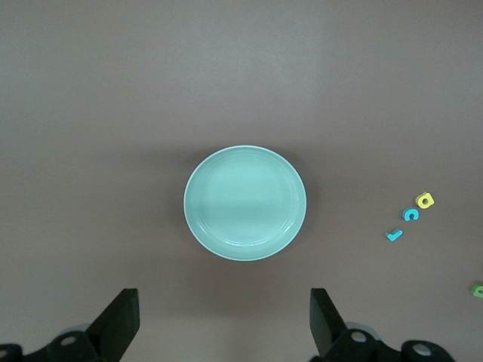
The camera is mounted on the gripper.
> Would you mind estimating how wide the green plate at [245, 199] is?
roughly 7.7in
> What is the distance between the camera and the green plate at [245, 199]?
roughly 19.5in
